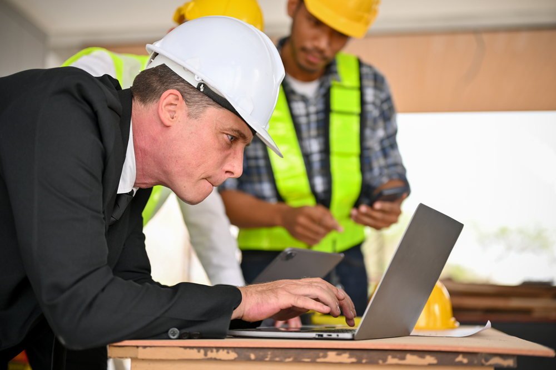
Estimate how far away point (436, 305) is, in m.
1.660
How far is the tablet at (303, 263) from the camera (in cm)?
155.2
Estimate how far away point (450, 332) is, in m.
1.414
